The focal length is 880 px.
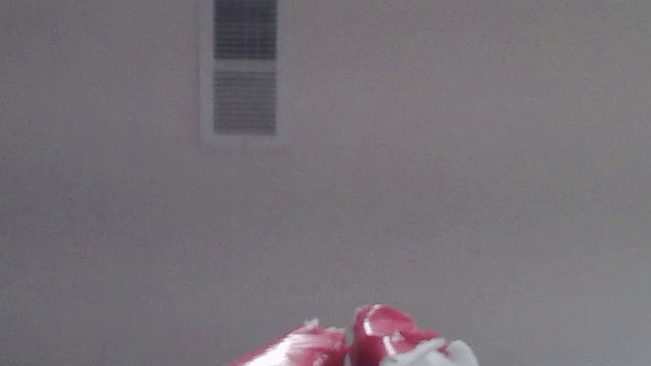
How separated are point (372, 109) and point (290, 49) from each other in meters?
0.152

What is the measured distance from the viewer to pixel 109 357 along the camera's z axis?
1438 millimetres

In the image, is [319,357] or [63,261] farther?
[63,261]

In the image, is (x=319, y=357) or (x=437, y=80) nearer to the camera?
(x=319, y=357)

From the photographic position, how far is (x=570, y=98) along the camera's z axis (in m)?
1.298

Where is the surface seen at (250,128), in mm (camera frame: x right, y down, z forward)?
(-113, -83, 1324)

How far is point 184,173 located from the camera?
1.345 metres

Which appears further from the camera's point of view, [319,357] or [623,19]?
[623,19]

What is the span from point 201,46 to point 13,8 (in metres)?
0.309

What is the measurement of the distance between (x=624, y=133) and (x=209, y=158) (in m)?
0.655

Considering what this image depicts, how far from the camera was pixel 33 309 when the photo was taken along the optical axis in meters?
1.417

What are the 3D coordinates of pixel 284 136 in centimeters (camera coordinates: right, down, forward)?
(-6.2, -7.1, 132.7)

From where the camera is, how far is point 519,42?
4.192ft

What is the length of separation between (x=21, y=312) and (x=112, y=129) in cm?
37.5

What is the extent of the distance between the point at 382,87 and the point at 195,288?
0.441 meters

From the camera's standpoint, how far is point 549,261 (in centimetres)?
136.6

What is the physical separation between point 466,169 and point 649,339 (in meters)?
0.462

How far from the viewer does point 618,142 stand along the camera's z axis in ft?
4.306

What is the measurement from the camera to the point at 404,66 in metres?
1.293

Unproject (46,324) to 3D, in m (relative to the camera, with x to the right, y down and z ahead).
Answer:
(-0.477, 0.247, 1.425)

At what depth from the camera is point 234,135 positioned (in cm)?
132.8
